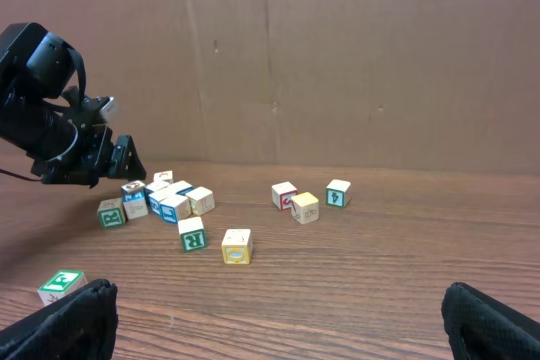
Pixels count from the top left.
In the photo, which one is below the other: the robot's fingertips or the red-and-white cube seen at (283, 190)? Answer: The robot's fingertips
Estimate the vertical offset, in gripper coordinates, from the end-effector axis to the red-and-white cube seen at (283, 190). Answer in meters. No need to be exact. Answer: 0.14 m down
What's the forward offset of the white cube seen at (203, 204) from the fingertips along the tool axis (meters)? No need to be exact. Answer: 0.35 m
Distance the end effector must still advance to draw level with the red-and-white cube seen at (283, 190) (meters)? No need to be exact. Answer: 0.36 m
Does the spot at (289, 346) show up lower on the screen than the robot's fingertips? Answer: Yes
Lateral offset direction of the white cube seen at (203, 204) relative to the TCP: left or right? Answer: Left
